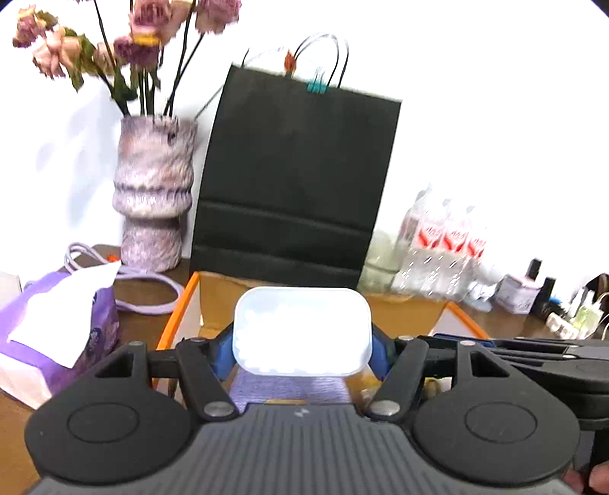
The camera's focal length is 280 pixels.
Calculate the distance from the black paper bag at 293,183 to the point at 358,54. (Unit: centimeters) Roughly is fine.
29 centimeters
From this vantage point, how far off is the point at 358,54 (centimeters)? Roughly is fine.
41 centimeters
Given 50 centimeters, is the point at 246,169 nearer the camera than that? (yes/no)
yes
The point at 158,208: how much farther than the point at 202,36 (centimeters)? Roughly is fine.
10 centimeters
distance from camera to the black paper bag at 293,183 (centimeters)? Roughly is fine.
38 centimeters
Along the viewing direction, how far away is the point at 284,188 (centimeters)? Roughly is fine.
38 centimeters
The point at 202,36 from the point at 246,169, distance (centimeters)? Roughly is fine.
19 centimeters
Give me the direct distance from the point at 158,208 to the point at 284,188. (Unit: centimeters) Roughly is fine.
18 centimeters
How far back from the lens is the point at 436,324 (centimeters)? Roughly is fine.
36 centimeters
